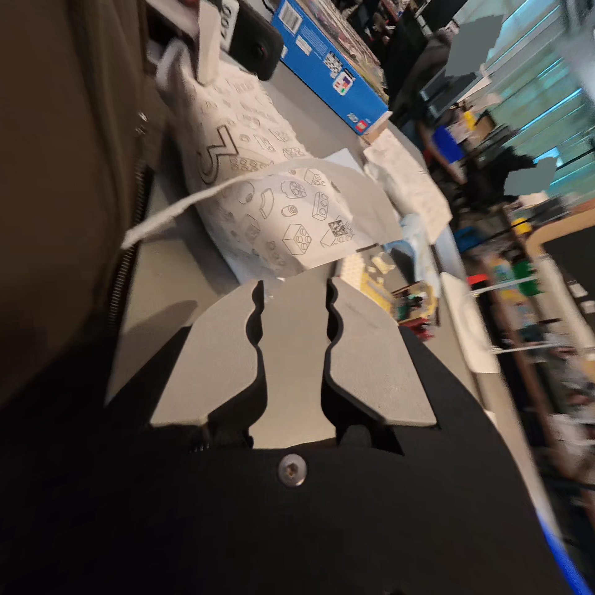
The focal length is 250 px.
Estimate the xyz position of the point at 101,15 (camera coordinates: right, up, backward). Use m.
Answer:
(-0.075, 0.108, -0.095)

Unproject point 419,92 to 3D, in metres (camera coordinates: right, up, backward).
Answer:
(0.881, 1.477, -1.798)

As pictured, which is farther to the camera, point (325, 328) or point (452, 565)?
point (325, 328)

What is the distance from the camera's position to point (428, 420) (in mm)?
62

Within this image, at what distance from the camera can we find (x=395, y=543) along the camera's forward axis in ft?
0.134

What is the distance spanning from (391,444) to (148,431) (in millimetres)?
59

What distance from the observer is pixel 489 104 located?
4.594 meters

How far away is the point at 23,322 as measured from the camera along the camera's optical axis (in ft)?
0.359

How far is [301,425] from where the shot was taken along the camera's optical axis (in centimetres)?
22.7

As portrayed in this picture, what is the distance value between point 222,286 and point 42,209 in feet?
0.442

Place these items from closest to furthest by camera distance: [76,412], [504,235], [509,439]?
[76,412] < [509,439] < [504,235]

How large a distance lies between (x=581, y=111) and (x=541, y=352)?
267.39 inches

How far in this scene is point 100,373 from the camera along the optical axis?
0.506 ft

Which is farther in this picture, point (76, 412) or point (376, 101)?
point (376, 101)

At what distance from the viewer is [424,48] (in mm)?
1696

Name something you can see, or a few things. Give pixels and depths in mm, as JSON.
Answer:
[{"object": "torn strip", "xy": [180, 206], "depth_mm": 170}, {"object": "blue box", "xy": [331, 64], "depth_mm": 461}, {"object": "white paper bag", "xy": [289, 219], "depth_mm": 152}, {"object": "grey table", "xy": [309, 106], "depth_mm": 468}]

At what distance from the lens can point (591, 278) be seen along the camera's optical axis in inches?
18.56

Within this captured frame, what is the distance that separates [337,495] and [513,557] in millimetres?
29
